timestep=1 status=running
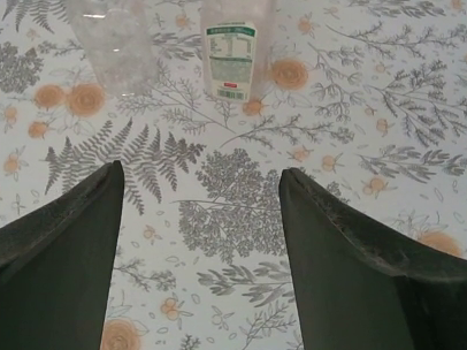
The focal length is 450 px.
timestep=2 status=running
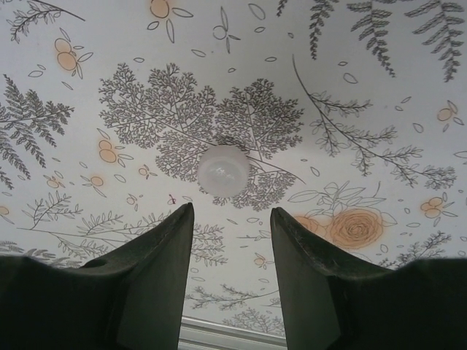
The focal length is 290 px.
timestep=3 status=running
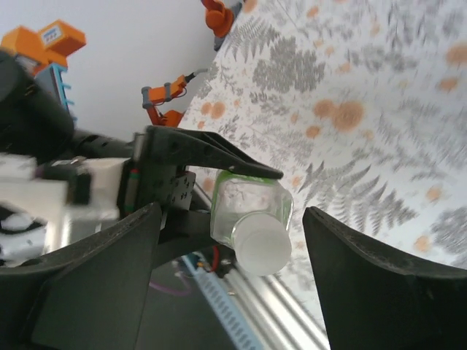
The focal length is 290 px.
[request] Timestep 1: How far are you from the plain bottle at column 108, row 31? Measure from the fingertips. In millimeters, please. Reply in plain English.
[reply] Measured at the fingertips, my distance to the plain bottle at column 108, row 31 is 265 mm.
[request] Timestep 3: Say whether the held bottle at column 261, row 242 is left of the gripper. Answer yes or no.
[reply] No.
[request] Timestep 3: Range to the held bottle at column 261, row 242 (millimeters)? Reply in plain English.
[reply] In camera coordinates, the held bottle at column 261, row 242 has a depth of 157 mm.
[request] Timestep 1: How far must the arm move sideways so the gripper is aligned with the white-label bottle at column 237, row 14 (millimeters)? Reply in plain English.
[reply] The left-right offset of the white-label bottle at column 237, row 14 with respect to the end effector is 25 mm right.
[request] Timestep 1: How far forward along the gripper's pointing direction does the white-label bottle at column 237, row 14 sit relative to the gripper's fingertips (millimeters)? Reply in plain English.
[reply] The gripper's remaining advance to be level with the white-label bottle at column 237, row 14 is 205 mm.
